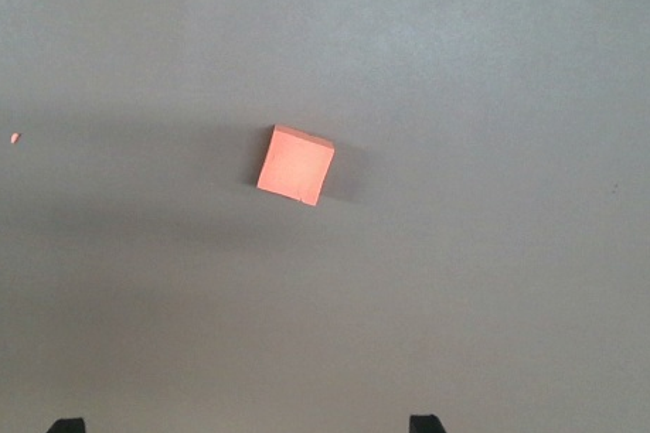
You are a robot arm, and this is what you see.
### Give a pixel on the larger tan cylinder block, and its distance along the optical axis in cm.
This image doesn't seem to have a larger tan cylinder block in it.

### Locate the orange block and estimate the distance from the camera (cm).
(299, 164), 54 cm

